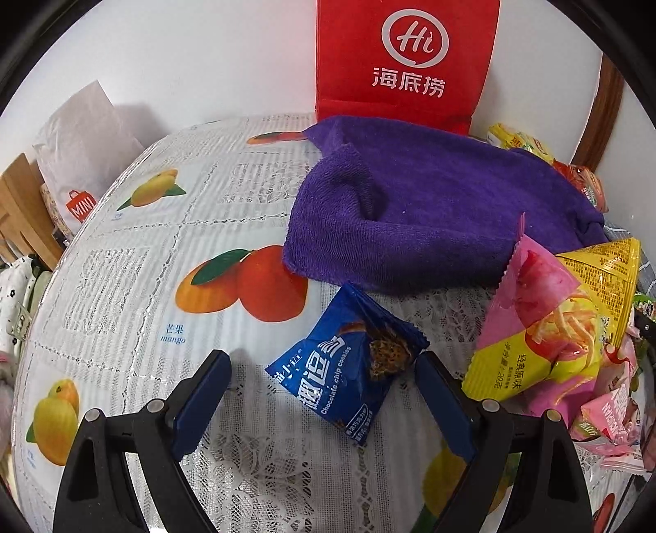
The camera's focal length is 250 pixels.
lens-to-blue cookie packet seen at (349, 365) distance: 9.8 cm.
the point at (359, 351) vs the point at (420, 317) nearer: The point at (359, 351).
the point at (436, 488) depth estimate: 7.7 cm.
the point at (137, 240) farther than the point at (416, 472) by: 8.1 cm.
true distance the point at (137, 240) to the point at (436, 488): 25.7 cm.
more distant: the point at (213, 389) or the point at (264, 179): The point at (264, 179).
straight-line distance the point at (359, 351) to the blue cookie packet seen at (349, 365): 0.8 cm.
